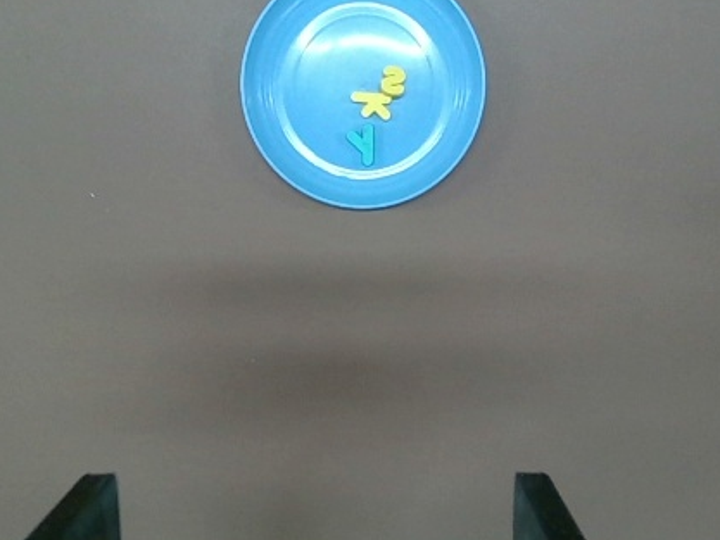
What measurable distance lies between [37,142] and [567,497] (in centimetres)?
57.7

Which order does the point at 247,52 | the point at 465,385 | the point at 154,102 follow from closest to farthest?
the point at 247,52
the point at 154,102
the point at 465,385

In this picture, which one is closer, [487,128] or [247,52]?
[247,52]

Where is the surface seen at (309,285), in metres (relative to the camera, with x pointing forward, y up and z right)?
(0.595, -0.013, -0.044)

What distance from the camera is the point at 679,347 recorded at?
1.991 feet

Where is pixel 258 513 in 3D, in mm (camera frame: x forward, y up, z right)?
(643, -229, -96)

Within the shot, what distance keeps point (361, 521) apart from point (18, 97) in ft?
1.611

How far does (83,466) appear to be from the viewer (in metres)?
0.633

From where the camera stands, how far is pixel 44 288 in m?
0.597

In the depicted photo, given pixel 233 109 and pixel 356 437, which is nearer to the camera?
pixel 233 109

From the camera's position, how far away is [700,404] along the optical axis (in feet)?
2.029

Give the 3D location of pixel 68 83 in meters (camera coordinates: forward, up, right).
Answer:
(0.557, 0.158, -0.247)

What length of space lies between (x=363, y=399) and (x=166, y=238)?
22.8 centimetres

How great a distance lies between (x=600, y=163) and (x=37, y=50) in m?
0.487

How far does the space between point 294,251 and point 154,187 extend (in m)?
0.133

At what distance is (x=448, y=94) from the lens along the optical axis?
547 millimetres

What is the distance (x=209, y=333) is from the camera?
0.605 m

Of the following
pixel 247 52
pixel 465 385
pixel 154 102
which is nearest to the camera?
pixel 247 52

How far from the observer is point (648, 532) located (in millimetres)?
647

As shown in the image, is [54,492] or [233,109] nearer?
[233,109]

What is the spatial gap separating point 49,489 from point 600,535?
1.719ft

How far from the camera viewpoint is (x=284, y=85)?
54.6cm

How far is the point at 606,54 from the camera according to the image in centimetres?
55.0
